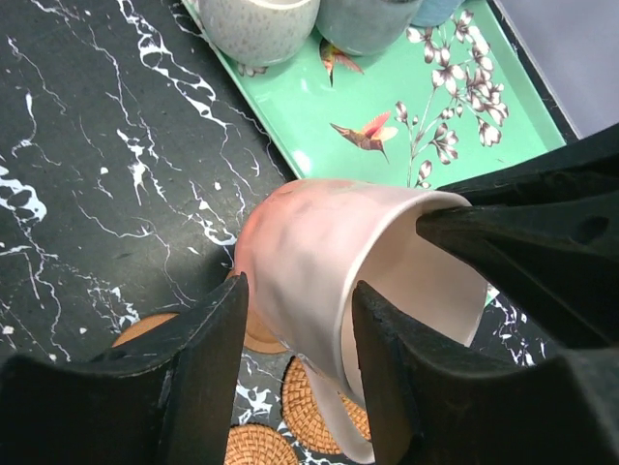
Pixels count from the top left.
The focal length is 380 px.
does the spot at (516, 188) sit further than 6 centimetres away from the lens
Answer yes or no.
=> Yes.
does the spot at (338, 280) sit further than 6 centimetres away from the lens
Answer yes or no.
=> Yes.
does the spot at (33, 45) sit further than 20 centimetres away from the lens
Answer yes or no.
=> Yes.
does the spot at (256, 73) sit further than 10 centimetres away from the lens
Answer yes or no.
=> Yes.
